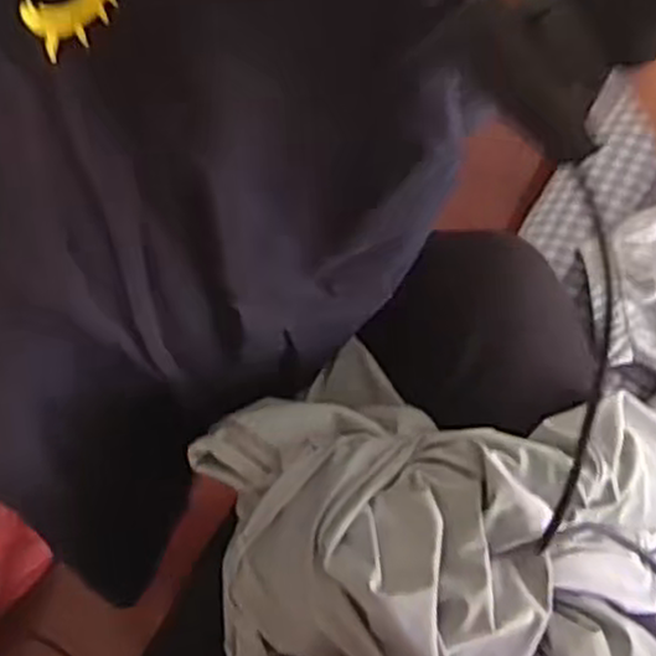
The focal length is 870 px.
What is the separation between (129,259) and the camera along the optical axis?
1.602ft

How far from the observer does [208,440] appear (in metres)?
0.589

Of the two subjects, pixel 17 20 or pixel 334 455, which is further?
pixel 334 455

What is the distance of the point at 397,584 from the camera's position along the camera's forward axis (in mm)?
442

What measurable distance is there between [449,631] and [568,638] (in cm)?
6.6

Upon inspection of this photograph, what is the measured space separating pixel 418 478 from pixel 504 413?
12.0 centimetres

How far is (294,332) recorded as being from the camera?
57.0 centimetres

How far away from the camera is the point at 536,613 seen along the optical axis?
1.507 feet

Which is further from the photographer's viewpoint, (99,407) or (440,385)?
(440,385)

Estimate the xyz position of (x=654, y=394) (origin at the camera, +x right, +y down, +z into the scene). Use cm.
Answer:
(26.6, 5.4, 73.4)

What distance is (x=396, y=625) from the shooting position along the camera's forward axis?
43.4 cm

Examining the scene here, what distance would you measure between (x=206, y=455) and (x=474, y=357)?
0.637 ft

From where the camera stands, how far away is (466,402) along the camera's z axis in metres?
0.603

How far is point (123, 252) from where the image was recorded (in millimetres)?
483

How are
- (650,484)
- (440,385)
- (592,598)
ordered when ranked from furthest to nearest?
(440,385) > (650,484) > (592,598)

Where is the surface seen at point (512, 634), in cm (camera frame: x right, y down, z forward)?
(9.4, 15.7, 45.7)

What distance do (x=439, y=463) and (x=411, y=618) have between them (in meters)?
0.099

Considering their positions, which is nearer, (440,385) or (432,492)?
(432,492)

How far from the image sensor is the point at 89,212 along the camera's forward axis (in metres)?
0.459

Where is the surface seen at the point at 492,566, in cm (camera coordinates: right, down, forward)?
(8.7, 12.6, 47.0)

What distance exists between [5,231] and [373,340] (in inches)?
11.65

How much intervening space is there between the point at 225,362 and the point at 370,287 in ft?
0.354

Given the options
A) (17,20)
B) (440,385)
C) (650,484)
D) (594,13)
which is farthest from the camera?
(440,385)
